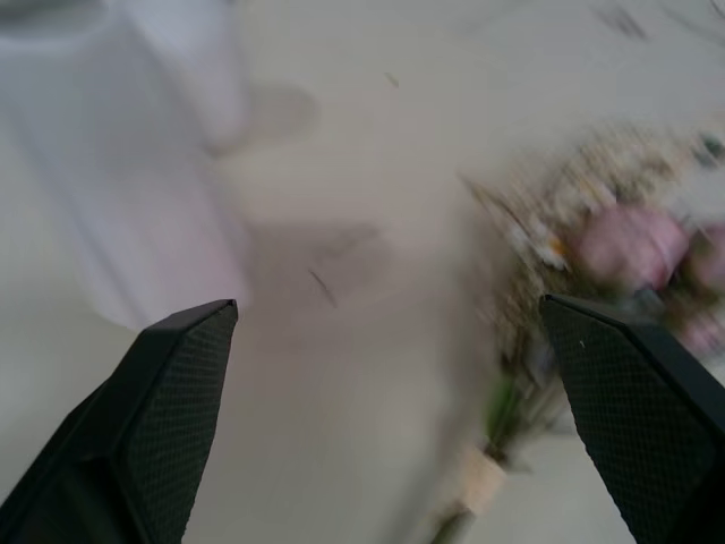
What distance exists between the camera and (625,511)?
7.2cm

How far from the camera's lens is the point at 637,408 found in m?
0.069

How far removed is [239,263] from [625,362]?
0.210 meters

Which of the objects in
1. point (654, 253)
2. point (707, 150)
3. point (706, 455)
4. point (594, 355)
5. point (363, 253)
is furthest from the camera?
point (707, 150)

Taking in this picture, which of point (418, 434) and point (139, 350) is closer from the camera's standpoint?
point (139, 350)

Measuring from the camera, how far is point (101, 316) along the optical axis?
0.226m

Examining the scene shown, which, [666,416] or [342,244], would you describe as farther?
[342,244]

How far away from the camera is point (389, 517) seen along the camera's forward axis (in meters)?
0.178

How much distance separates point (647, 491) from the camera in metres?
0.067

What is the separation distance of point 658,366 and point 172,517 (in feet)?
0.250

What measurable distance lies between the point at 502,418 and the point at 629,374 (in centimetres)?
14.0

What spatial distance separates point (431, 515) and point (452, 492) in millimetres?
13

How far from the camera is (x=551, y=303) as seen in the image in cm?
9.9

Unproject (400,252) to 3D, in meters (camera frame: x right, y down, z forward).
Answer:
(0.026, -0.011, 0.264)

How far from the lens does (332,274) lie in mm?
253

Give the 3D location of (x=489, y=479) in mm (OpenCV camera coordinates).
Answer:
(57, 88, 188)

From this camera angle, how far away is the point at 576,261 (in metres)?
0.194

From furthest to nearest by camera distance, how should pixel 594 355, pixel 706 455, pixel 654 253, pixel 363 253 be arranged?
1. pixel 363 253
2. pixel 654 253
3. pixel 594 355
4. pixel 706 455

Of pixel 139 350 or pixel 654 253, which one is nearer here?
pixel 139 350

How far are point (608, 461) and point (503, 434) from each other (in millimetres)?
130

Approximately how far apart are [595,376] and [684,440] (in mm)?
21

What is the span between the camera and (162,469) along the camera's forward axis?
0.211 feet

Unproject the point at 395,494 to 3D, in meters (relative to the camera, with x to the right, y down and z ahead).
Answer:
(0.017, 0.092, 0.184)
